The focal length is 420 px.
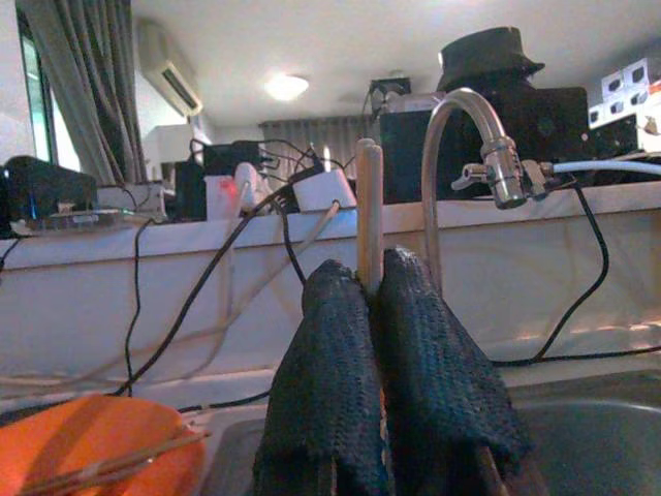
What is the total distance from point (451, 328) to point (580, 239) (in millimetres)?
584

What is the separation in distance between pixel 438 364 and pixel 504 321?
1.815ft

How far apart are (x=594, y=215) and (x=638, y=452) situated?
28.5 centimetres

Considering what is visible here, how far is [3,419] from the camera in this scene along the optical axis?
0.455m

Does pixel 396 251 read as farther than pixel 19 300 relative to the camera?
No

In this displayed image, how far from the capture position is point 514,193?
313 millimetres

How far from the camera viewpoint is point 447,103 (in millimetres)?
383

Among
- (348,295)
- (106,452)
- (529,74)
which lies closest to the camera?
(348,295)

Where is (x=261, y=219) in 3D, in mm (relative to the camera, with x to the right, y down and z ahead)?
(-87, -34, 506)

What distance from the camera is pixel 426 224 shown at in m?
0.483

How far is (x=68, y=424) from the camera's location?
391mm

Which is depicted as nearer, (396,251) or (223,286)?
(396,251)

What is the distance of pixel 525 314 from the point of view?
1.856 feet

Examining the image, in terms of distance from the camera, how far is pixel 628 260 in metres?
0.568

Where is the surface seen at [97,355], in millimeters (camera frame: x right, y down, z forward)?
(-284, 131, 498)

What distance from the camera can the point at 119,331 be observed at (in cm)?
49.9

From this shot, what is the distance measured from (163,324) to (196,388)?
8.7cm

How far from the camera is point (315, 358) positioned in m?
0.063

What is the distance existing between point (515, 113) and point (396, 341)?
1.873ft

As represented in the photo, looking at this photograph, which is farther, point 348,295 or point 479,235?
point 479,235

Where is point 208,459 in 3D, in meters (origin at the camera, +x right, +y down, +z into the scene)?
(-0.120, 0.203, 0.397)

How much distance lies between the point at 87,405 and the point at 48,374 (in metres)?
0.135

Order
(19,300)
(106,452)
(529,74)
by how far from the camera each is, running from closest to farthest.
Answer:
1. (106,452)
2. (19,300)
3. (529,74)
